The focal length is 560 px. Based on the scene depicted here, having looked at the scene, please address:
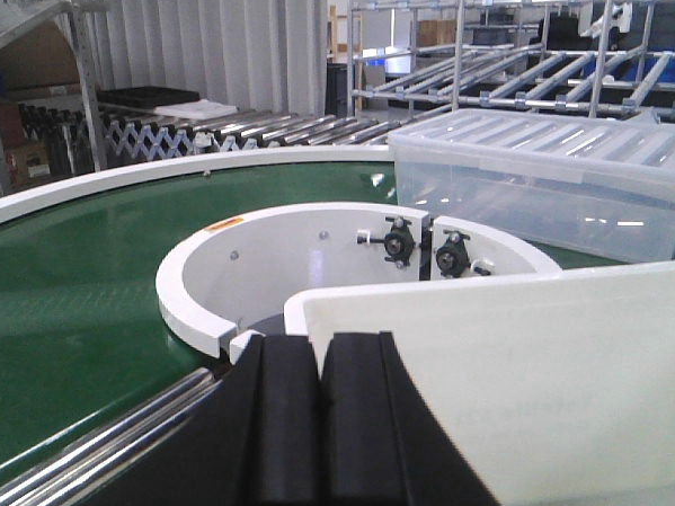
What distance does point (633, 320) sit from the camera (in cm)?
45.4

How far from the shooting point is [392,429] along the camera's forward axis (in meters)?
0.091

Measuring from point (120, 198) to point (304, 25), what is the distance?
1636 millimetres

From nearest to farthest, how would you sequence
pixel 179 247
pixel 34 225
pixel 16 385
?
pixel 16 385 < pixel 179 247 < pixel 34 225

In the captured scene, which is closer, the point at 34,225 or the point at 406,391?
the point at 406,391

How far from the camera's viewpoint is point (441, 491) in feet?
0.249

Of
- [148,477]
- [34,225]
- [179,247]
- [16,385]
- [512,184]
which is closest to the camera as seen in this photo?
[148,477]

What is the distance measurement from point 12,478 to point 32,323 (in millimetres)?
313

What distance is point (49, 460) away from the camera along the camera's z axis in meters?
0.576

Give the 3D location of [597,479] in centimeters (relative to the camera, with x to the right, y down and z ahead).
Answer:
(23.0, 20.0, 51.2)

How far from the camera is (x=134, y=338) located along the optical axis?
777 mm

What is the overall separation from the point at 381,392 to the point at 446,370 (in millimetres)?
359

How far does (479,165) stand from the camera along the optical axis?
1.085m

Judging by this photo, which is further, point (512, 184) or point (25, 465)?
point (512, 184)

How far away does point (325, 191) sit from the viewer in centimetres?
139.4

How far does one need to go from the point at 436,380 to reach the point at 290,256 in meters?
0.743

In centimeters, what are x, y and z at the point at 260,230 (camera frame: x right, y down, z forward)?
(-15.4, -4.5, 111.6)

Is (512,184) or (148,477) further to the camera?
(512,184)

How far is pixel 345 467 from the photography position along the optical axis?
8.4cm

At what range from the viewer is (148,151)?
8.335 feet

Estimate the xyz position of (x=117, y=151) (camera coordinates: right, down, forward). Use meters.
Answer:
(-1.066, -0.492, 2.668)

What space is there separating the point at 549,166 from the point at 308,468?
1006 mm

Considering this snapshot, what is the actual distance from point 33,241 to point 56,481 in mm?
701
